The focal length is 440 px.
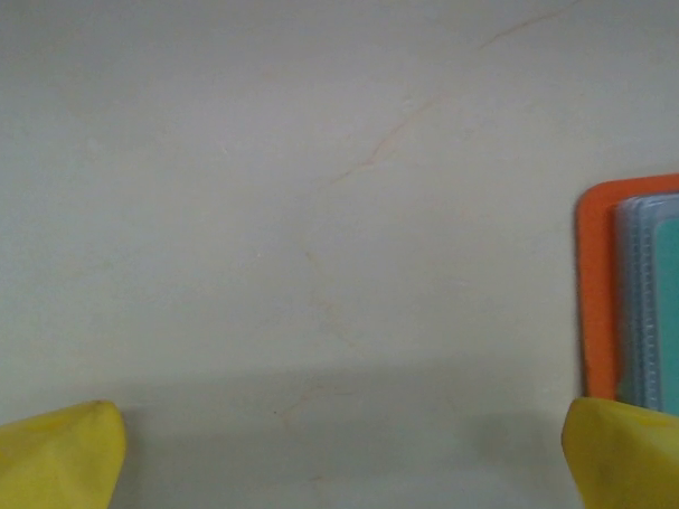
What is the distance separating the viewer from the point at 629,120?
0.10 meters

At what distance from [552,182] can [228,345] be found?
0.280ft

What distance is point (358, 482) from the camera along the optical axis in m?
0.11

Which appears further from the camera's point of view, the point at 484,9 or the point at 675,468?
the point at 484,9

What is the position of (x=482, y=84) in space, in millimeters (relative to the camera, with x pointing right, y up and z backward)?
(33, 39, -101)

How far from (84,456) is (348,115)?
8.8cm

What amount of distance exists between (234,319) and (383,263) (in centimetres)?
3.7

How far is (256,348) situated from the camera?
103mm

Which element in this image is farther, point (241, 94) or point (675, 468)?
point (241, 94)

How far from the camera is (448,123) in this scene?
101 mm

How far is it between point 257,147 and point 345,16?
1.37 inches

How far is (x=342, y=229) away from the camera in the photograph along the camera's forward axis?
4.00 inches

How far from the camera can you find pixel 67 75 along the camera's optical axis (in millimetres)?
94

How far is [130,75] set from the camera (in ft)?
0.31

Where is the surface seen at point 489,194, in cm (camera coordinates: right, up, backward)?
(3.5, 1.4, -10.4)

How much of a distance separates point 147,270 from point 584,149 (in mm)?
106

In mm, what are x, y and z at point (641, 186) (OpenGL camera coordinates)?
(72, 16, -105)

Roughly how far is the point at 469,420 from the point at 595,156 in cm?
7.1

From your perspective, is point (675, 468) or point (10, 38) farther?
point (10, 38)

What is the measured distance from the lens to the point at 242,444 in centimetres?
10.5

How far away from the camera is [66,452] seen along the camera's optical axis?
0.252ft
